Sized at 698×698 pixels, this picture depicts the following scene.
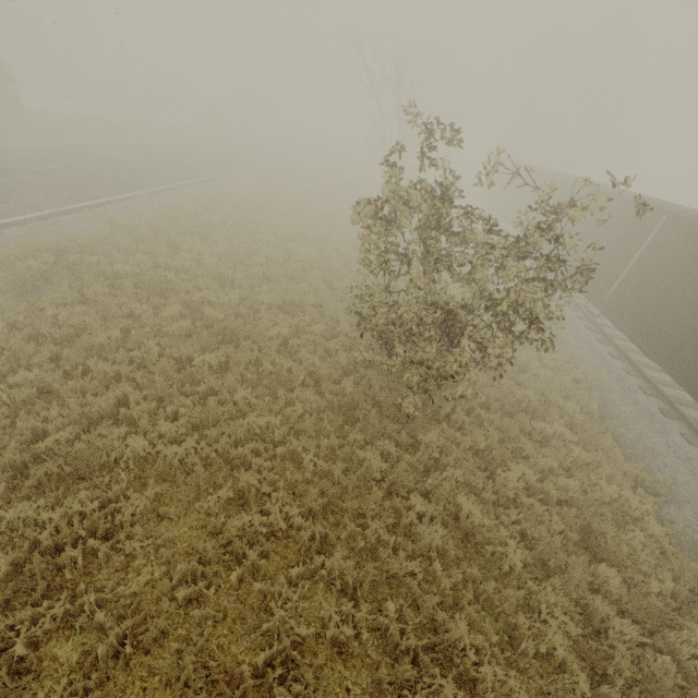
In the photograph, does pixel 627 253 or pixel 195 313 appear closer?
pixel 195 313

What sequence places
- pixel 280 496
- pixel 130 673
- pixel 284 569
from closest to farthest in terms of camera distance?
pixel 130 673 → pixel 284 569 → pixel 280 496

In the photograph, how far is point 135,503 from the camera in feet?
15.9

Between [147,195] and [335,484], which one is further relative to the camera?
[147,195]

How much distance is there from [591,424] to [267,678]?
8.64 meters

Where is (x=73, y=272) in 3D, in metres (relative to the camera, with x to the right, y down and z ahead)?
(-7.65, -2.14, 9.70)

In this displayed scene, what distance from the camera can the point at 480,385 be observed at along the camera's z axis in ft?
31.3

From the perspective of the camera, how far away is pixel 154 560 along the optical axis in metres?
4.63

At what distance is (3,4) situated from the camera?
103 ft

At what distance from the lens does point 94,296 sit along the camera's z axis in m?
8.70

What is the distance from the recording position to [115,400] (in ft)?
21.2

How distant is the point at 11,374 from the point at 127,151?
20292 millimetres

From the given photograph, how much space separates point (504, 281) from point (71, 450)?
769cm

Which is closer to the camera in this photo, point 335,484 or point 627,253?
point 335,484

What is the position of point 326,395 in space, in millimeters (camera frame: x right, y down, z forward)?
(-514, 1065, 8016)

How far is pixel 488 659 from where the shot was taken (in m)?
4.67

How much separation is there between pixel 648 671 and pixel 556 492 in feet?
9.37

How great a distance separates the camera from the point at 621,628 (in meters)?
5.16

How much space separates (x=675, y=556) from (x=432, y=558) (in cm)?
471

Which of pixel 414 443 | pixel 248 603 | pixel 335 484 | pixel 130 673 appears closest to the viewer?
pixel 130 673

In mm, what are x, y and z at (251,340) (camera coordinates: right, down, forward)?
(-2489, -209, 8898)
